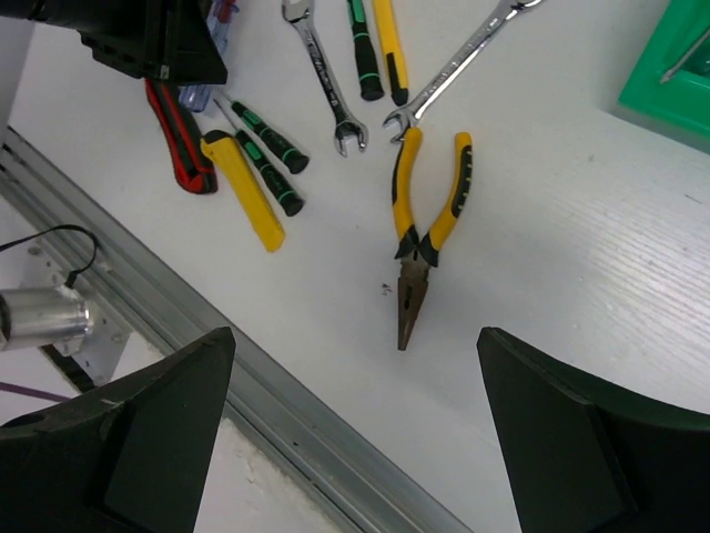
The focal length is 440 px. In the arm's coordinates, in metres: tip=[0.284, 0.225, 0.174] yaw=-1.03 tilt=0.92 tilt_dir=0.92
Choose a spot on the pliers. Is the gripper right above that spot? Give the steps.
Pliers: at (417, 254)
Spot straight below the gripper: (468, 298)
Gap right in the image ≈ -0.034 m
Gap up in the image ≈ 0.032 m
Image right, in the arm's axes = (cos(yaw), sin(yaw)) = (cos(-1.03), sin(-1.03)) = (0.515, -0.857)
Image up, in the arm's axes = (-sin(yaw), cos(yaw)) = (0.857, 0.515)
Move = gap right × image right + gap up × image up = -0.034 × (0.515, -0.857) + 0.032 × (0.857, 0.515) = (0.010, 0.046) m
Target = tip + move = (0.284, 0.225) + (0.010, 0.046) = (0.294, 0.271) m
Length of the move = √(0.010² + 0.046²) = 0.047 m
Lined up (within 0.02 m)? 0.047 ≥ 0.02, so no
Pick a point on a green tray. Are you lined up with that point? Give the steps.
Green tray: at (679, 102)
Spot straight below the gripper: (468, 298)
Gap right in the image ≈ 0.120 m
Gap up in the image ≈ 0.110 m
Image right, in the arm's axes = (cos(yaw), sin(yaw)) = (cos(-1.03), sin(-1.03)) = (0.515, -0.857)
Image up, in the arm's axes = (-sin(yaw), cos(yaw)) = (0.857, 0.515)
Move = gap right × image right + gap up × image up = 0.120 × (0.515, -0.857) + 0.110 × (0.857, 0.515) = (0.156, -0.046) m
Target = tip + move = (0.284, 0.225) + (0.156, -0.046) = (0.440, 0.179) m
Length of the move = √(0.156² + (-0.046)²) = 0.163 m
Lined up (within 0.02 m)? 0.163 ≥ 0.02, so no
